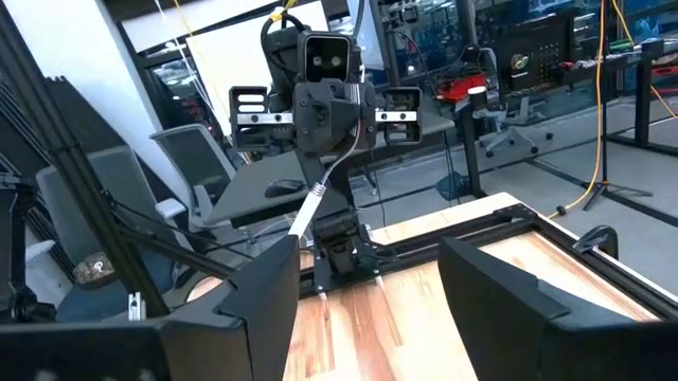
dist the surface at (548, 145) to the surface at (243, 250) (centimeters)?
roughly 293.5 cm

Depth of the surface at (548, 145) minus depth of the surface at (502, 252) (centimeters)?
The gap is 264.3 cm.

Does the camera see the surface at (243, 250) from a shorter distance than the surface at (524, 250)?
no

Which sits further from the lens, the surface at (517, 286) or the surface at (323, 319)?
The farther one is the surface at (323, 319).

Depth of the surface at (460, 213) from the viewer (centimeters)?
Somewhere near 77.5 cm.

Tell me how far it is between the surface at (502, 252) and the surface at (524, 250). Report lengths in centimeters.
Roughly 3.7 cm in a straight line.

